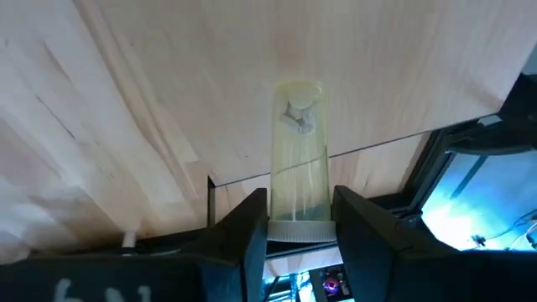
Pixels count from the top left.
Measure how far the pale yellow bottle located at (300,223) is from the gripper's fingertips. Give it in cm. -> 1.6 cm
